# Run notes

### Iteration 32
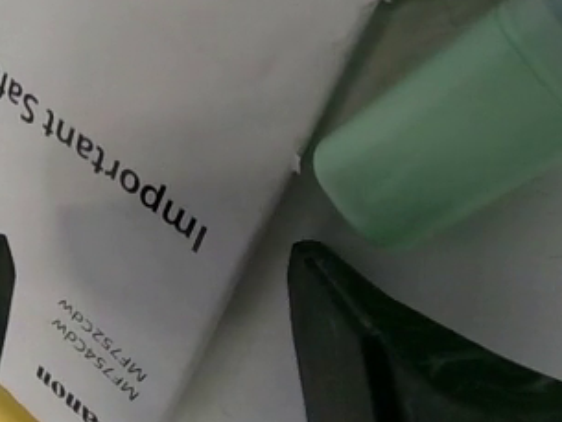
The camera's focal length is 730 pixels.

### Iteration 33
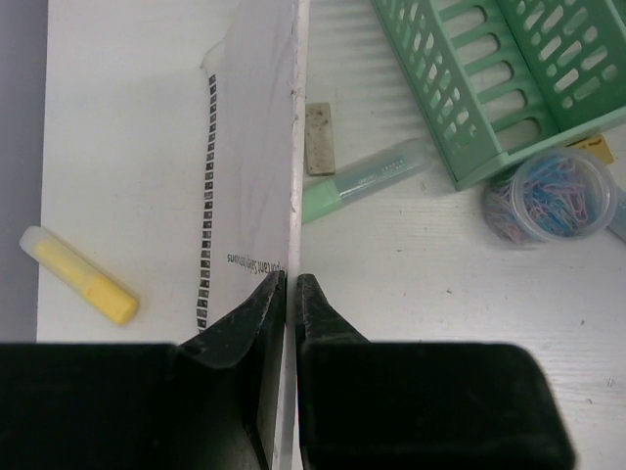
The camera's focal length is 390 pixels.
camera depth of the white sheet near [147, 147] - 32.0 centimeters.
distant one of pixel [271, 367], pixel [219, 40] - Pixel [219, 40].
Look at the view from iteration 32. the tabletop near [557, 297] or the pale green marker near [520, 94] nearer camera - The pale green marker.
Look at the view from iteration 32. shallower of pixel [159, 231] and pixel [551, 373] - Pixel [551, 373].
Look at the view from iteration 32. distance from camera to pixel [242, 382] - 17.7 centimeters.
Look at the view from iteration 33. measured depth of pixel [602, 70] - 21.6 centimeters.
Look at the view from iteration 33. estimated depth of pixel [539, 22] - 24.8 centimeters.
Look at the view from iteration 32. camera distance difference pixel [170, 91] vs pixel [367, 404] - 5.7 centimeters.
